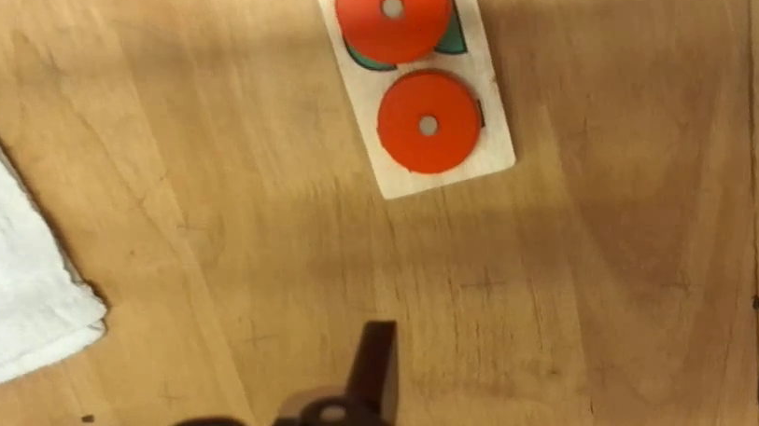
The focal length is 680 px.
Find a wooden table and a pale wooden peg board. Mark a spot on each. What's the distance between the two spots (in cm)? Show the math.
Wooden table: pixel (227, 145), depth ≈ 26.7 cm
Pale wooden peg board: pixel (457, 171), depth ≈ 25.8 cm
Difference across the image ≈ 9.1 cm
Depth difference = 26.7 - 25.8 = 0.9 cm
Straight-line distance = sqrt(difference across the image^2 + depth difference^2) = sqrt(9.1^2 + 0.9^2) = 9.1 cm
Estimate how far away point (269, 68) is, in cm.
25.7
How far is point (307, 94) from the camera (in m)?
0.26
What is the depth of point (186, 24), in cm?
25.1
